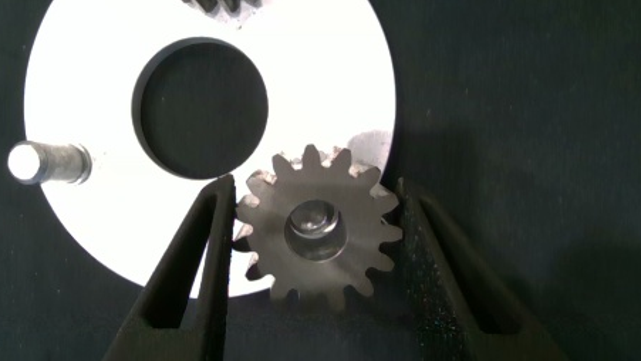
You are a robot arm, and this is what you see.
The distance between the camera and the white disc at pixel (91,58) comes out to 164 mm.
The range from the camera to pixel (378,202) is 113 mm.
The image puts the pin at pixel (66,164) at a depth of 150 mm.
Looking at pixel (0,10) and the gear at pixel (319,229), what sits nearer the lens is the gear at pixel (319,229).
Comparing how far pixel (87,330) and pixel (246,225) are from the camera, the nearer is pixel (246,225).
